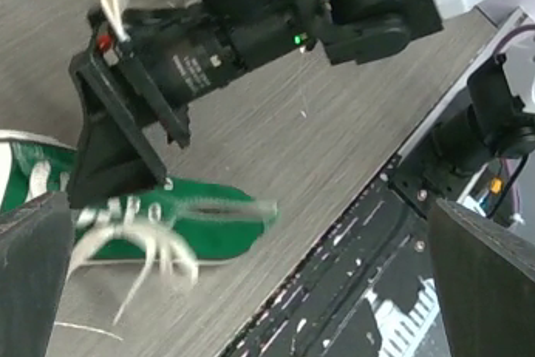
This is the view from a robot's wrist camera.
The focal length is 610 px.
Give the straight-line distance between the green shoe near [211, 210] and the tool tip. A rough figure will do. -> The fingertips are 330 mm from the green shoe near [211, 210].
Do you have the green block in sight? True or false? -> False.
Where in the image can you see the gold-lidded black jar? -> I can't tell, because I don't see any gold-lidded black jar.
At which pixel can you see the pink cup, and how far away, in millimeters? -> This photo doesn't show any pink cup.
